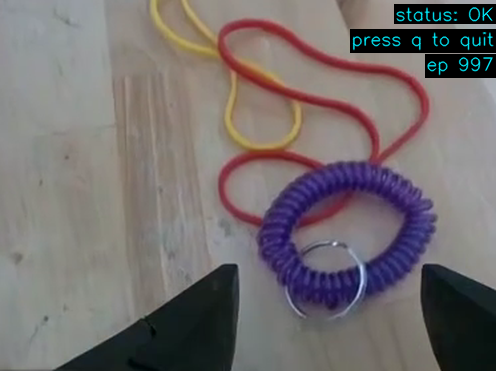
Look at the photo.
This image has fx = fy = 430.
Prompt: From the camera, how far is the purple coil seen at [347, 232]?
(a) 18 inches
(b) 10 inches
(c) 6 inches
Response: c

